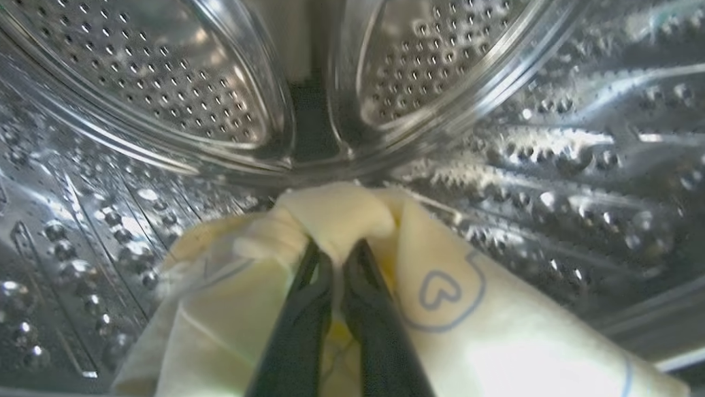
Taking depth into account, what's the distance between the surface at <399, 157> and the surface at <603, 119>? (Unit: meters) around 0.153 meters
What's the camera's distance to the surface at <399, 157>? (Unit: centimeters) around 31.2 centimeters
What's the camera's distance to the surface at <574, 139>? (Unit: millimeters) around 225 millimeters
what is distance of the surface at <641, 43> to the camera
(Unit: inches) around 7.8 inches
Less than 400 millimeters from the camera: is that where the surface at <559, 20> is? yes
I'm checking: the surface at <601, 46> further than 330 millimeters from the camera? no
